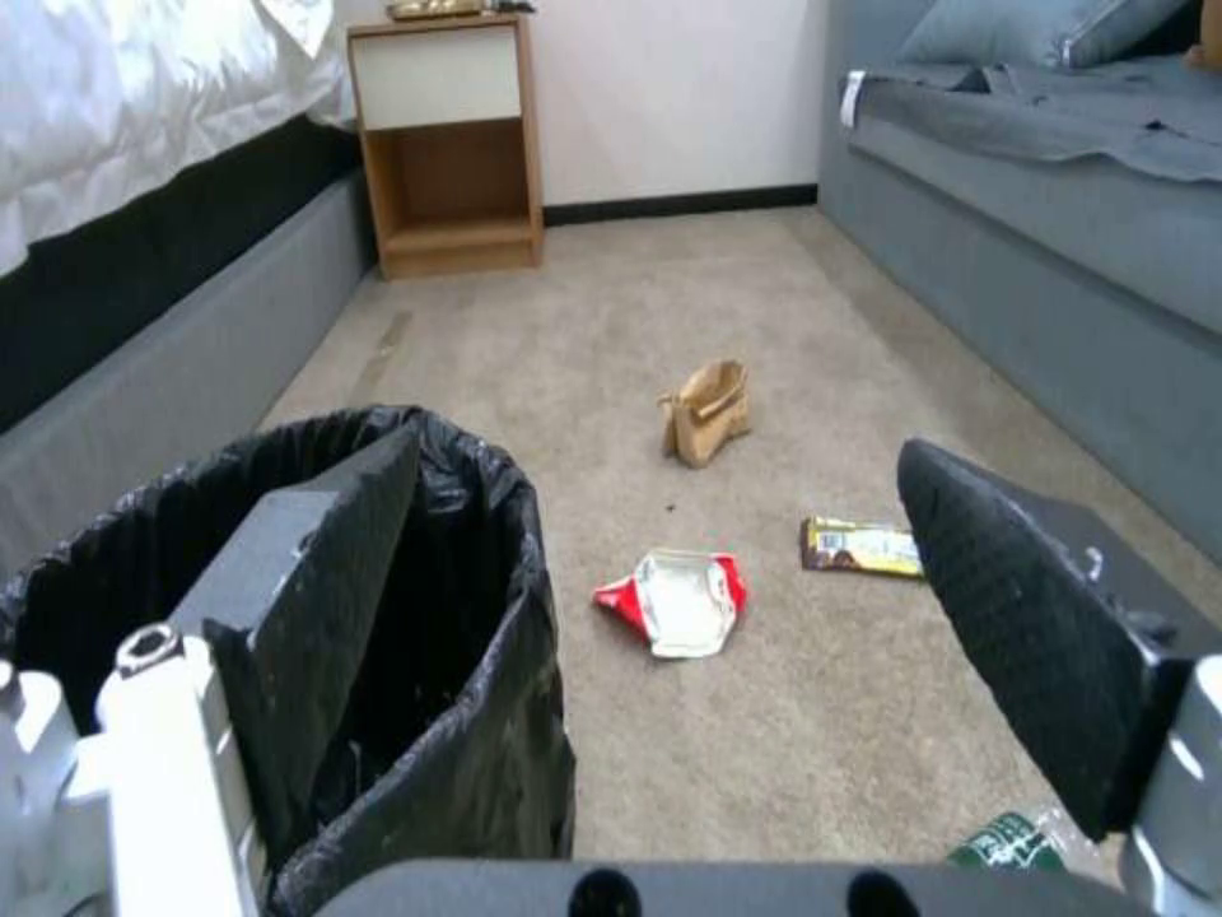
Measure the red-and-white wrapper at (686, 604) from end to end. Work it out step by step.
Real size ≈ 15.8 cm
Edges: (593, 598), (744, 609)
Size in pixels = √((744 − 593)² + (609 − 598)²) = 151 px
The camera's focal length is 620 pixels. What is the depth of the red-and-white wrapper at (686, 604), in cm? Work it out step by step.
Depth = focal length × real size ÷ size in pixels = 620 × 15.8 ÷ 151 = 64.9 cm
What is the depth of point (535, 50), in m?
1.683
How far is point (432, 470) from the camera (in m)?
0.362
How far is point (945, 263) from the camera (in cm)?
113.8
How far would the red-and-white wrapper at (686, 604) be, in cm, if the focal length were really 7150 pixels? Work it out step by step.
Depth = focal length × real size ÷ size in pixels = 7150 × 15.8 ÷ 151 = 748.1 cm
